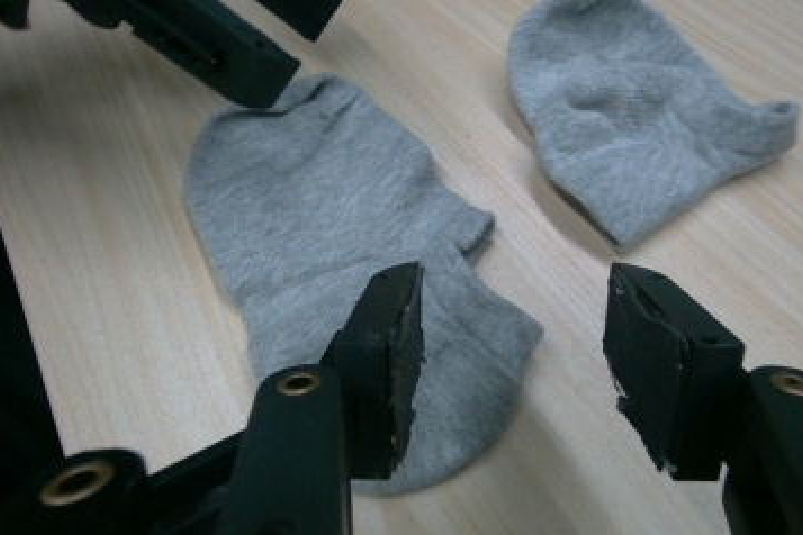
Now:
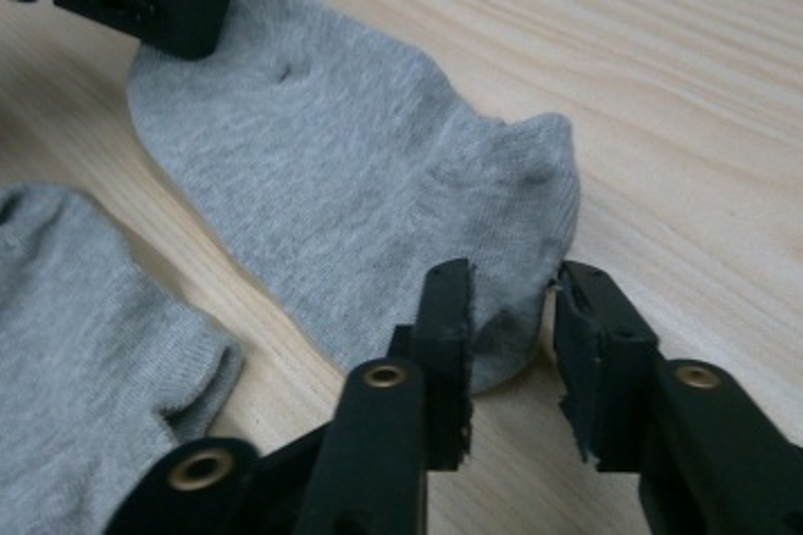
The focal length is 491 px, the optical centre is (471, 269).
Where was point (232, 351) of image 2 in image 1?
[489, 226]
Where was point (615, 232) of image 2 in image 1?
[786, 216]
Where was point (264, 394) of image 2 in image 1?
[504, 264]
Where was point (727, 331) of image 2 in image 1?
out of view
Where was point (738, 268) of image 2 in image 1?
out of view
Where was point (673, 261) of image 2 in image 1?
out of view
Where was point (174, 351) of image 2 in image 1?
[446, 215]
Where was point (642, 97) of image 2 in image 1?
out of view
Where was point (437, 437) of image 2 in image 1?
on the gripper
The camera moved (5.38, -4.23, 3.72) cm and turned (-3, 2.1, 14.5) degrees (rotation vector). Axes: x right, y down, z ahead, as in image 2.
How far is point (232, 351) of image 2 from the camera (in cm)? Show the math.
Same point in image 1: (489, 226)
Lens distortion: small
With the camera's turn undone = (489, 226) rotated by (3, -2.1, -14.5) degrees = (457, 199)
Disparity in x = 457 - 232 = 225 px
Pixels from centre = 457 - 471 = -14 px
Depth = (focal length · move right - pixels from centre · move ahead) / disparity = (491 · 5.38 - (-14) · 3.72) / 225 = (2641.58 - (-52.08)) / 225 = 2693.66 / 225 = 12.0 cm
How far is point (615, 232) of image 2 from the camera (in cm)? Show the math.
Same point in image 1: (786, 216)
Lens distortion: small
With the camera's turn undone = (786, 216) rotated by (3, -2.1, -14.5) degrees = (739, 117)
Disparity in x = 739 - 615 = 124 px
Pixels from centre = 739 - 471 = 268 px
Depth = (focal length · move right - pixels from centre · move ahead) / disparity = (491 · 5.38 - 268 · 3.72) / 124 = (2641.58 - 996.96) / 124 = 1644.62 / 124 = 13.3 cm
